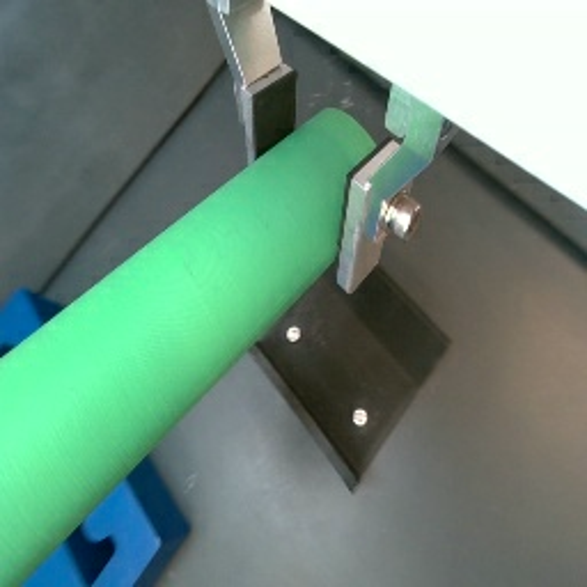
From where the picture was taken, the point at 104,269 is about 38.0 centimetres away.
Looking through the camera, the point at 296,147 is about 13.7 centimetres away.
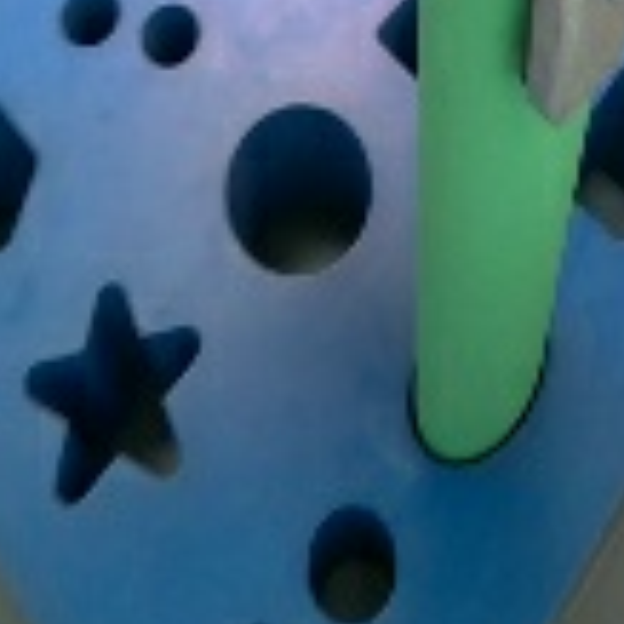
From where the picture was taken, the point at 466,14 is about 13.4 centimetres away.
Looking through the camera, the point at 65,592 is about 23.6 centimetres away.
